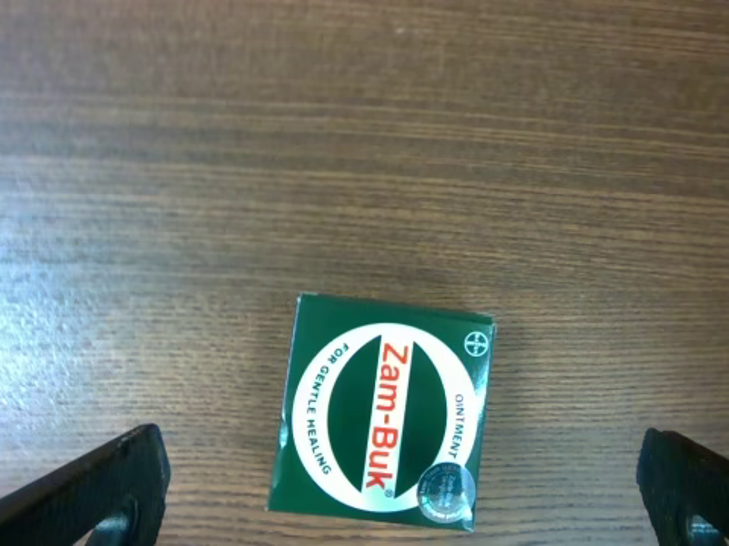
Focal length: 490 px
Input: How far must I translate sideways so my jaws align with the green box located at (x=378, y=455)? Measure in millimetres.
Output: left 11
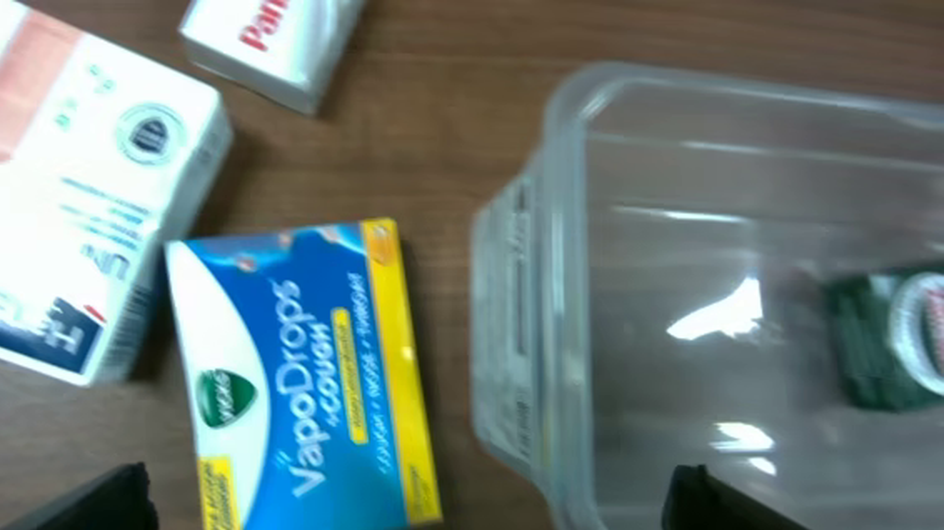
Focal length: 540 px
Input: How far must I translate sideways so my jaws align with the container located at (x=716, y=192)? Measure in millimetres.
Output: right 140
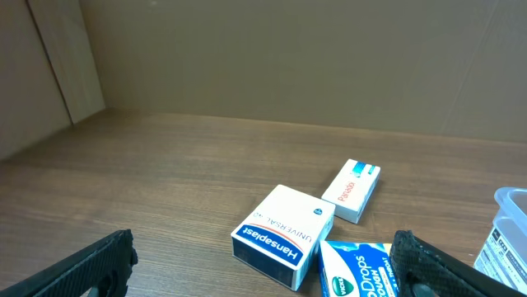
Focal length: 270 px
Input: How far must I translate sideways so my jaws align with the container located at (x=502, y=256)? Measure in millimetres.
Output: right 205
